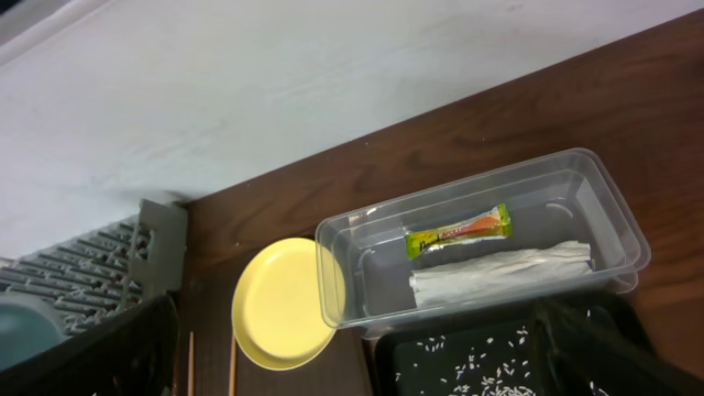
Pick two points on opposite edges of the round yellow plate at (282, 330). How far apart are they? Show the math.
Actual size ≈ 18.0 cm
Edge pixels: (265, 248), (291, 367)
Size in the image = sqrt((291 - 265)^2 + (367 - 248)^2) = 122 px
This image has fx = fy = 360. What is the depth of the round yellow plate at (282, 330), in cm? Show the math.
Depth = focal length * actual size / size in the image = 360 * 18.0 / 122 = 53.1 cm
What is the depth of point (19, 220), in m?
0.674
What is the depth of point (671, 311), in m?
0.361
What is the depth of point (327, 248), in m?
0.447
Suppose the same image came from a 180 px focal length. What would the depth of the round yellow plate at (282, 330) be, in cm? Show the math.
Depth = focal length * actual size / size in the image = 180 * 18.0 / 122 = 26.6 cm
